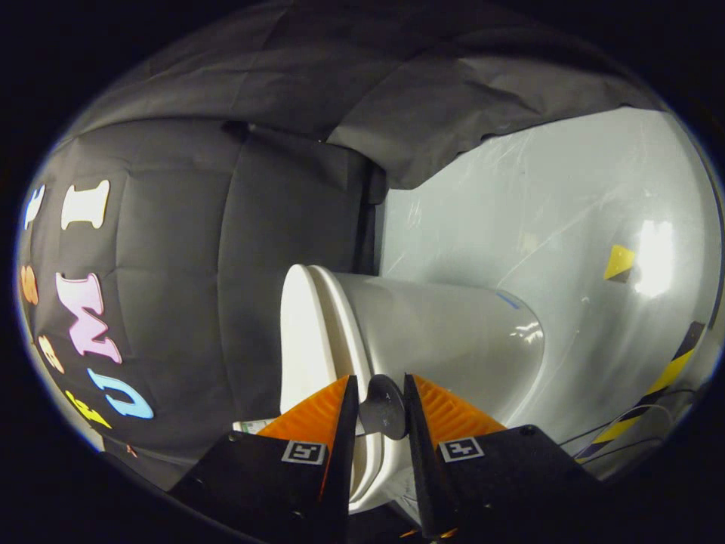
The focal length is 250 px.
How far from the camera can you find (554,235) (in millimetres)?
293

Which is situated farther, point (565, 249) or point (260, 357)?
point (260, 357)

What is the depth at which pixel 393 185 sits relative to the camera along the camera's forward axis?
0.774 m

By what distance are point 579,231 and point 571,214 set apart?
3.3cm

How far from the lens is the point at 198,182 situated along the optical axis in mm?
511

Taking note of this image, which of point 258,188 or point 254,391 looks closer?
point 258,188

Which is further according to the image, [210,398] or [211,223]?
[210,398]

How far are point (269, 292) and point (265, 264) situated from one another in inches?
3.52

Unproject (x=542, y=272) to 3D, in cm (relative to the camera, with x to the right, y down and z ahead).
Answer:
(28.1, -0.3, 31.4)

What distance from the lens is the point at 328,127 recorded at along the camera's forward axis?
628 millimetres

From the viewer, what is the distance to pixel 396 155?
0.662 meters

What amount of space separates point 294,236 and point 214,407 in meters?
0.771

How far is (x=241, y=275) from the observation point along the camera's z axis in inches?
24.35

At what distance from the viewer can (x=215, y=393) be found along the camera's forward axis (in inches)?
25.65

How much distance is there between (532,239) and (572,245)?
0.248 feet

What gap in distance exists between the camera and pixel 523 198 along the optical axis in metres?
0.347

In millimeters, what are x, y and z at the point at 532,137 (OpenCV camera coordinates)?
(303, -294, 308)

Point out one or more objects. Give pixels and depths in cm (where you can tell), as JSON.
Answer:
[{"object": "white toilet", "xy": [449, 333]}, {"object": "small dark round knob", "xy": [383, 408]}, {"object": "pale glossy floor", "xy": [555, 204], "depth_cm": 28.8}, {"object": "small yellow marker", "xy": [619, 262]}, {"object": "toilet lid", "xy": [299, 333]}, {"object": "black cloth wall", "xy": [253, 249], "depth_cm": 62.3}]
